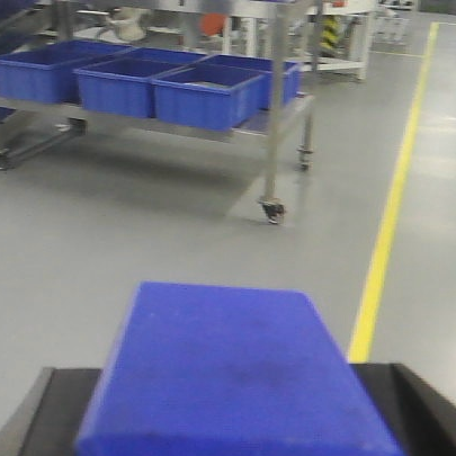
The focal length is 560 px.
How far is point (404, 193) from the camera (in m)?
2.630
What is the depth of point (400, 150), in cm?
314.5
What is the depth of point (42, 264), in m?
2.028
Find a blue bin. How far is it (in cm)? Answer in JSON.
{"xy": [198, 96], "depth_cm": 221.5}
